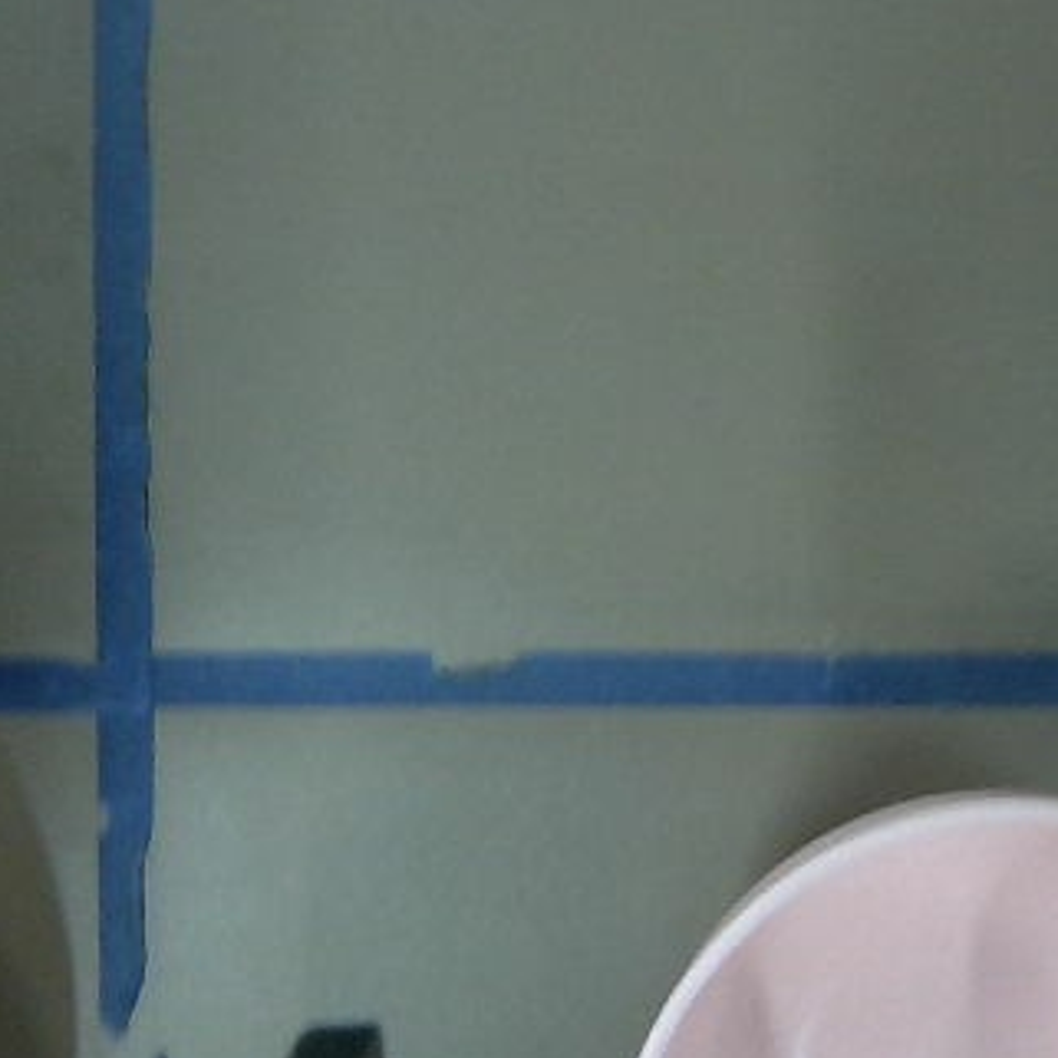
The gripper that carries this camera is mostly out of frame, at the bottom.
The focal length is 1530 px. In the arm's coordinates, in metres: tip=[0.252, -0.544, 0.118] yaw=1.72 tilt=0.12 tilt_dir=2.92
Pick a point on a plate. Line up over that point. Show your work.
Plate: at (997, 1039)
Spot straight below the gripper: (788, 875)
Gap right in the picture ≈ 0.039 m
Gap up in the picture ≈ -0.040 m
Picture right, in the arm's axes = (cos(yaw), sin(yaw)) = (cos(1.72), sin(1.72)) = (-0.149, 0.989)
Picture up, in the arm's axes = (-sin(yaw), cos(yaw)) = (-0.989, -0.149)
Move = gap right * picture right + gap up * picture up = 0.039 * (-0.149, 0.989) + (-0.040) * (-0.989, -0.149) = (0.034, 0.045) m
Target = tip + move = (0.252, -0.544) + (0.034, 0.045) = (0.286, -0.499) m
Length of the move = sqrt(0.034^2 + 0.045^2) = 0.056 m
Already lined up (within 0.02 m)? 0.056 >= 0.02, so no
